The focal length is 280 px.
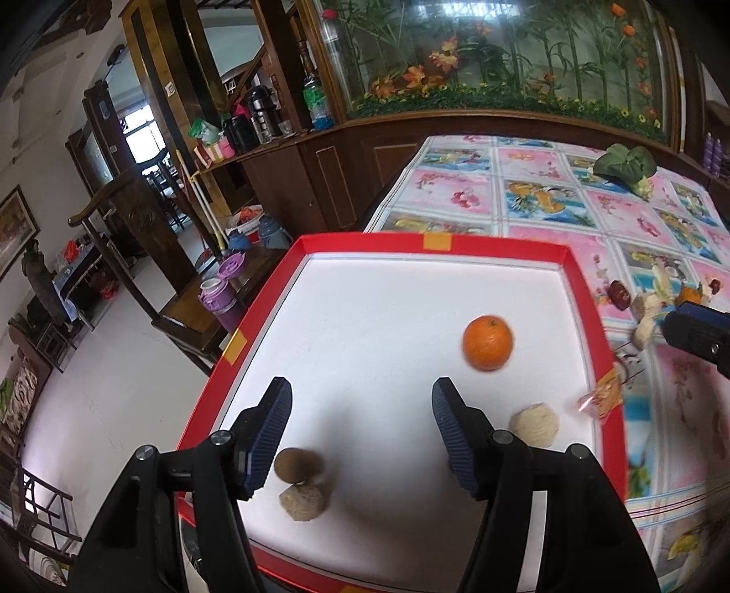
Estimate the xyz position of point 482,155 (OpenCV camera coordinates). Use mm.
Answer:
(230, -291, 444)

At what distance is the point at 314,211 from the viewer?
1.491 metres

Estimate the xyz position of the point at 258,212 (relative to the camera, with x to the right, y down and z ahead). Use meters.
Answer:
(-0.664, -0.612, 1.642)

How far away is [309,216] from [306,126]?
0.525 m

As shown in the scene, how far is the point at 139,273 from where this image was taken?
2.604 m

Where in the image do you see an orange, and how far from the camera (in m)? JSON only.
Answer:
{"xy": [487, 342], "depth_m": 0.151}

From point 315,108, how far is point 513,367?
1.447 meters

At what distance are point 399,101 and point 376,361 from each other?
4.410 ft

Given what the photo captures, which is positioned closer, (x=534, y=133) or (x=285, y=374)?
(x=285, y=374)

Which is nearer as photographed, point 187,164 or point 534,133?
point 534,133

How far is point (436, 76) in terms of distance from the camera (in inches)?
35.82

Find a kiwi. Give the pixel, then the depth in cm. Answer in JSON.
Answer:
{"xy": [299, 464], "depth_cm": 13.7}

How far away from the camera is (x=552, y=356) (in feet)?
0.528

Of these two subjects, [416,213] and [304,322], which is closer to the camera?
[304,322]

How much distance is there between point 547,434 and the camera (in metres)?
0.117

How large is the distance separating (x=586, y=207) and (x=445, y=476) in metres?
0.383

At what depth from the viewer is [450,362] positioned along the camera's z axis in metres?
0.176

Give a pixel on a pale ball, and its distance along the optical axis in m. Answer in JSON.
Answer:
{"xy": [534, 425], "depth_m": 0.121}

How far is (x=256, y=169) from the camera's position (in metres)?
1.373

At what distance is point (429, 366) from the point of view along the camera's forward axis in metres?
0.178
